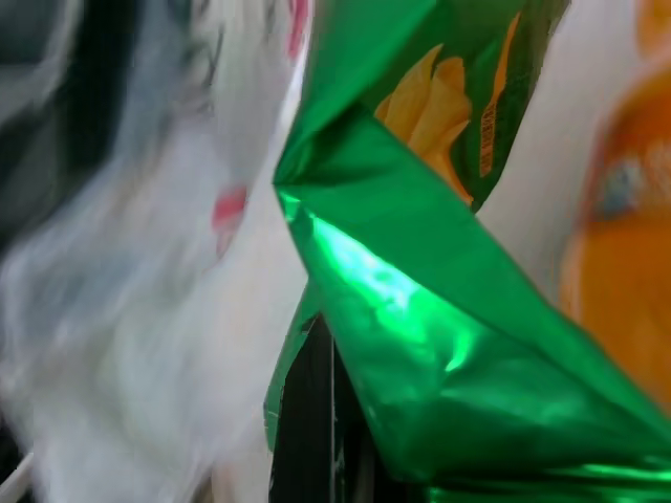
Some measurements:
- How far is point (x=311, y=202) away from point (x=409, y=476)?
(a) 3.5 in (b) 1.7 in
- (b)
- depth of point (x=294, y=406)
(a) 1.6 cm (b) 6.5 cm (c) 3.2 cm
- (b)
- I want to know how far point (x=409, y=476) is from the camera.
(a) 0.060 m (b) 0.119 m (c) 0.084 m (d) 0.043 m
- (a)
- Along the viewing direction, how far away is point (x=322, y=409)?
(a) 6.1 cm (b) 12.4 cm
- (a)
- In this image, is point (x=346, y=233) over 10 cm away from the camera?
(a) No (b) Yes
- (a)
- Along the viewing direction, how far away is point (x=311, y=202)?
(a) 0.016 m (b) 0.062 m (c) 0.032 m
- (b)
